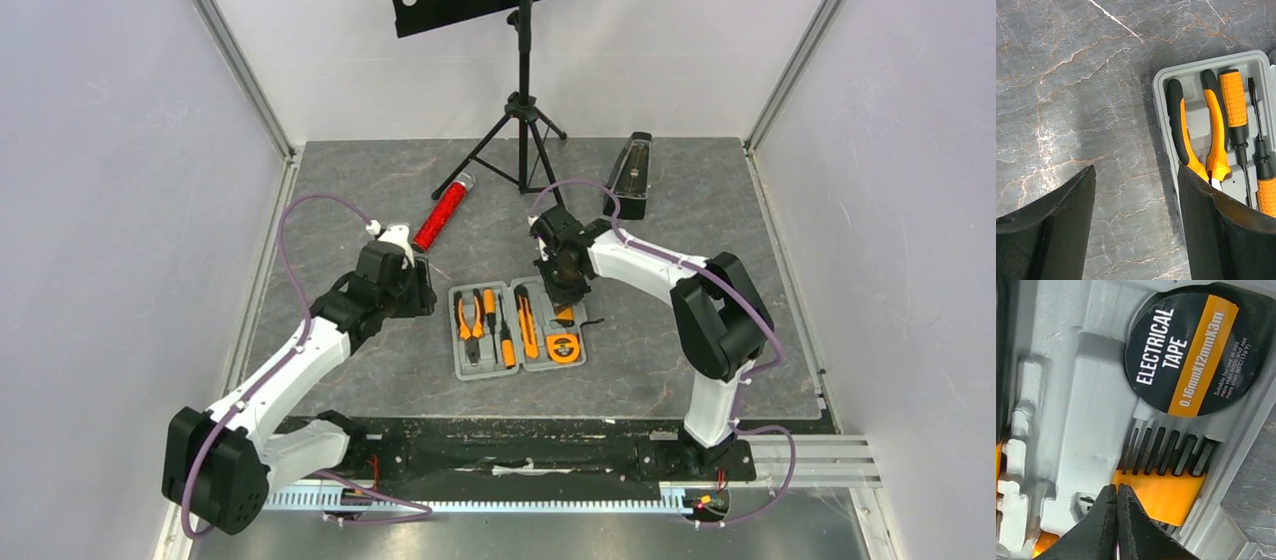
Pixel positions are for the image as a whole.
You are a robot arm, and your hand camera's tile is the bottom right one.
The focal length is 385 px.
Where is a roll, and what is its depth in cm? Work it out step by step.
Location: (1194, 345)
Endpoints: (1125, 366), (1258, 338)
Size in the image = √((1258 − 1125)² + (366 − 338)²) = 136 px
True size ≈ 4.2 cm
Distance from the camera = focal length × true size / size in the image = 385 × 4.2 / 136 = 11.9 cm
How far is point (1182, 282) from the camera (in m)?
0.107
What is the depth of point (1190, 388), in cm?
12.8
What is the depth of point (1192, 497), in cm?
15.9
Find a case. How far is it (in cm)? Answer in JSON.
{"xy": [1083, 394], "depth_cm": 13.4}
